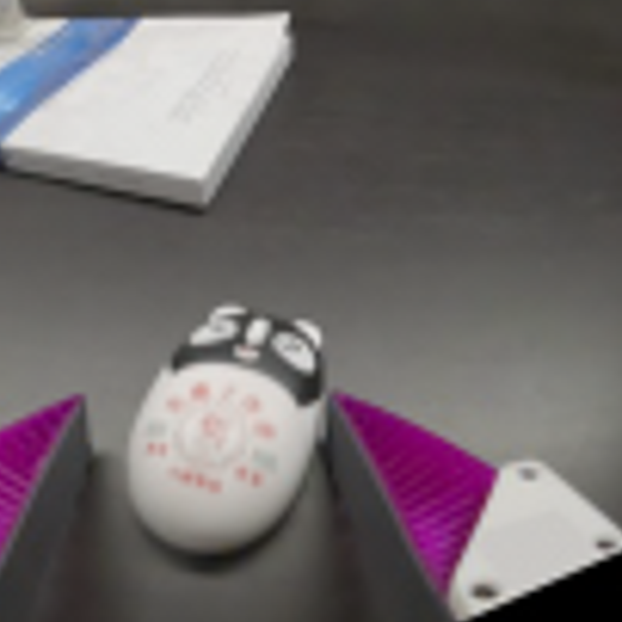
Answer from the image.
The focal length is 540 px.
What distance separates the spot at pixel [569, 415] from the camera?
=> 21.9 centimeters
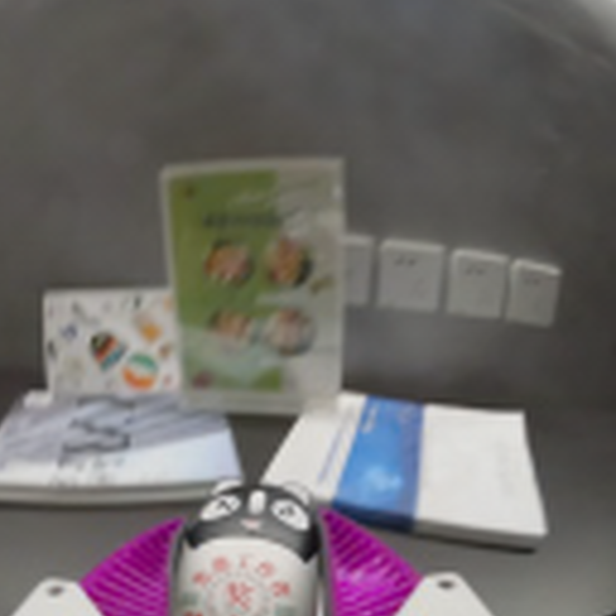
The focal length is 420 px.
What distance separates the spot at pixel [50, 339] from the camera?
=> 52.9 centimeters
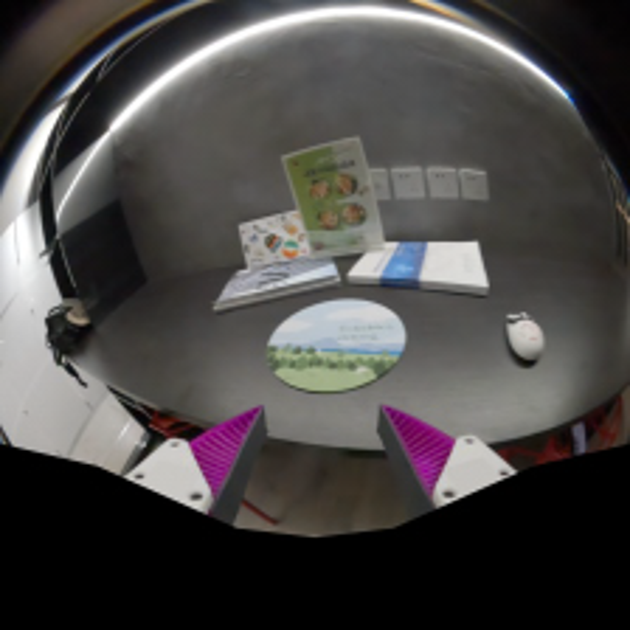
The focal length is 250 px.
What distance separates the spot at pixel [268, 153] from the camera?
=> 61.4 centimeters
